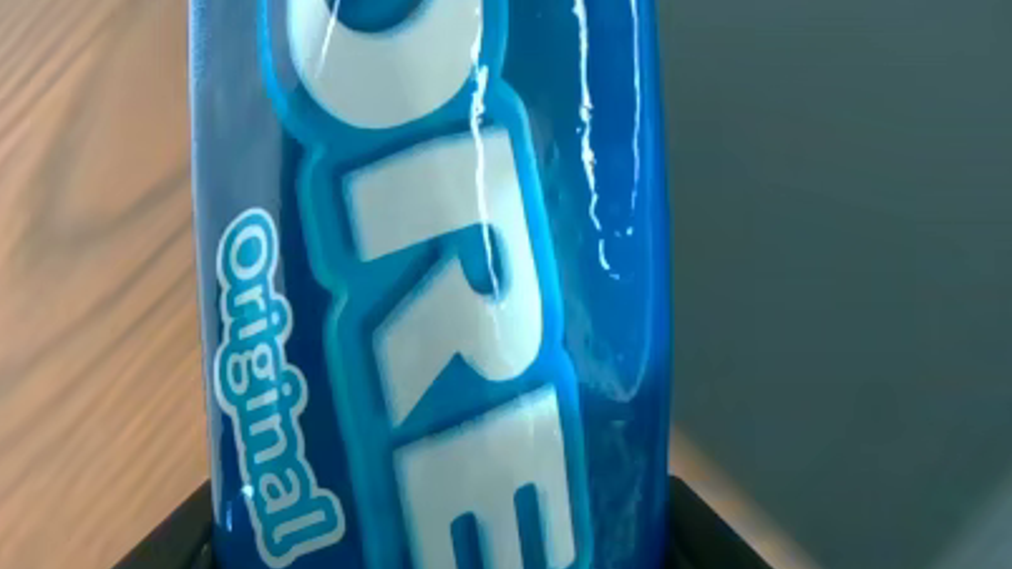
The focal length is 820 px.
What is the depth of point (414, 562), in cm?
6.8
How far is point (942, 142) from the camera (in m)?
0.21
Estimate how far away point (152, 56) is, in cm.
29.5
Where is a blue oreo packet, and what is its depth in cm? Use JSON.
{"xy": [429, 200], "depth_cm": 6.8}
